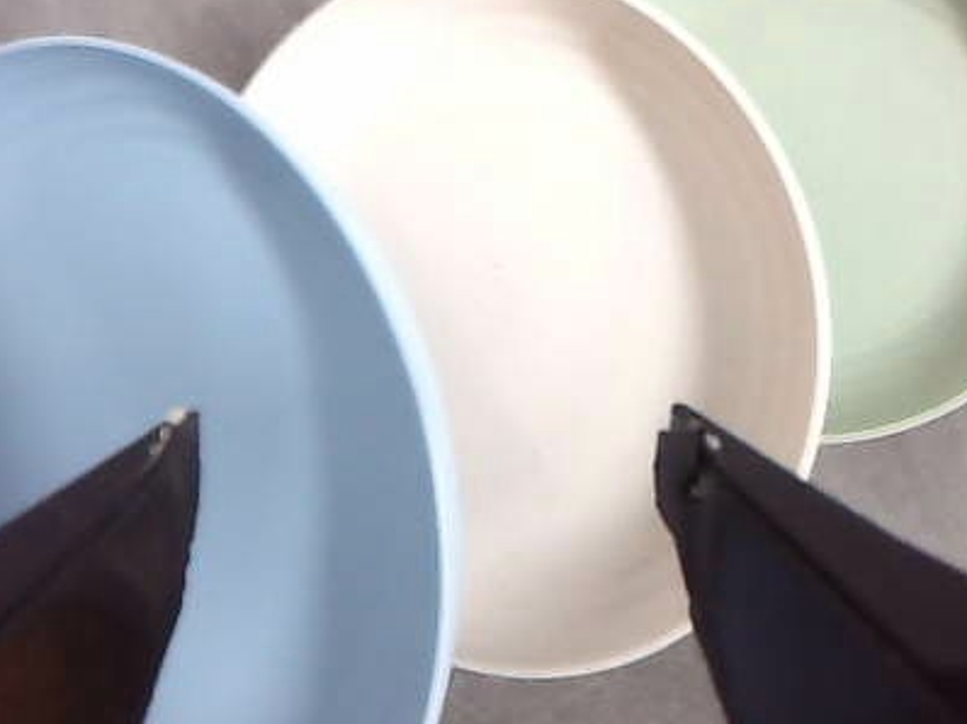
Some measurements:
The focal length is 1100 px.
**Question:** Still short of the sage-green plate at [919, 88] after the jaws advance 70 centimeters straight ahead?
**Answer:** No

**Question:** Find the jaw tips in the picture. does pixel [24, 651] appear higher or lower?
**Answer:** Lower

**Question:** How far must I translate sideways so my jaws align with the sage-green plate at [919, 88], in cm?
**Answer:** Right 18 centimeters

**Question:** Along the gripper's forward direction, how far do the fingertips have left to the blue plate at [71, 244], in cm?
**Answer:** 14 centimeters

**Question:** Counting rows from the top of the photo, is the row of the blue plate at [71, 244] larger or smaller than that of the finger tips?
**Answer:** Smaller

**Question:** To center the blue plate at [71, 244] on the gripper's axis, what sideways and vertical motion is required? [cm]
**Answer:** Left 9 centimeters / down 3 centimeters

